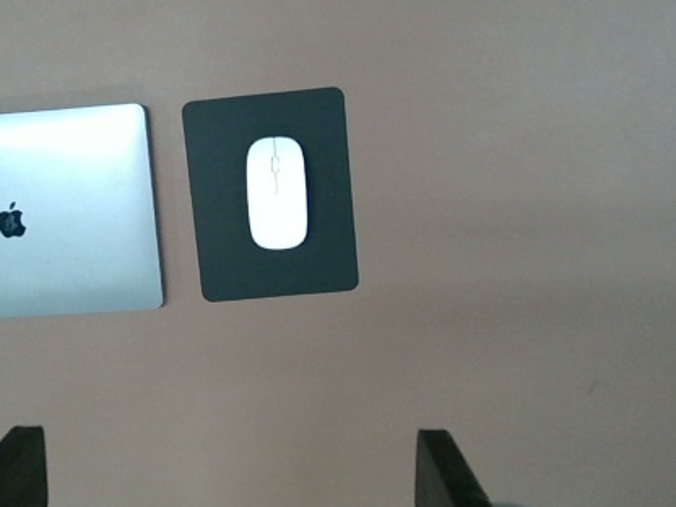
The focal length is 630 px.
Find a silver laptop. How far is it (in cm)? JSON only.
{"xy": [13, 215], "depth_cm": 64.8}
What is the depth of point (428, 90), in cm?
62.8
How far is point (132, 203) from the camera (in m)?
0.64
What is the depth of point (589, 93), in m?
0.62
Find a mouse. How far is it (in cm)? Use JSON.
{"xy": [277, 187], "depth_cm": 64.0}
